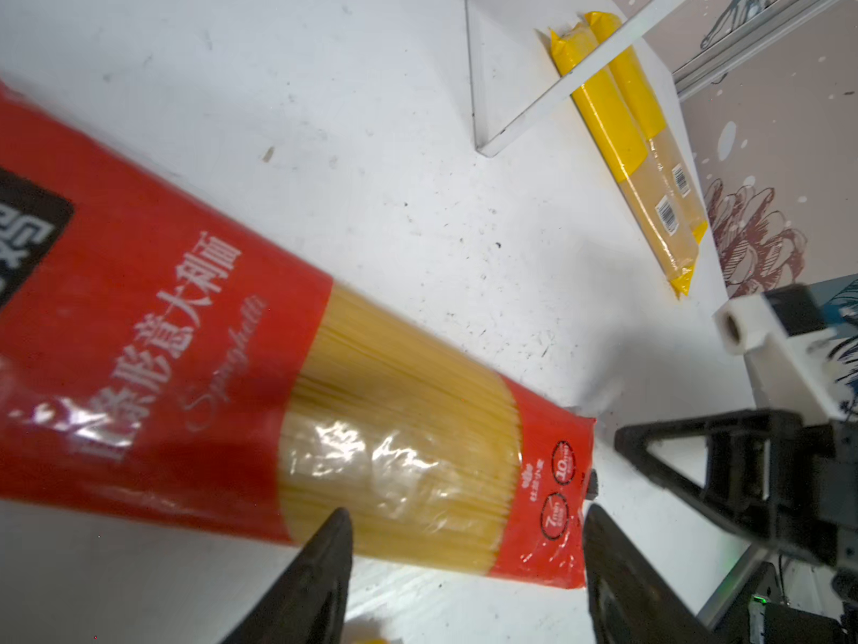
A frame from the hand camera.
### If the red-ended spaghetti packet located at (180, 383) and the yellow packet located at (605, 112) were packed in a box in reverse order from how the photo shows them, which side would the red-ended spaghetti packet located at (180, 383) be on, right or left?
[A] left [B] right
[B] right

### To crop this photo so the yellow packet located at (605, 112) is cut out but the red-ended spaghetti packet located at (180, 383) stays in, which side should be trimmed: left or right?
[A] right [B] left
[A] right

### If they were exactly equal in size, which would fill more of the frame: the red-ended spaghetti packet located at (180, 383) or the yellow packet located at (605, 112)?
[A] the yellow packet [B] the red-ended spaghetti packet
[B] the red-ended spaghetti packet

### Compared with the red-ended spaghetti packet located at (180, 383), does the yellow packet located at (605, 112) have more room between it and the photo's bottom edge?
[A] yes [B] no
[A] yes

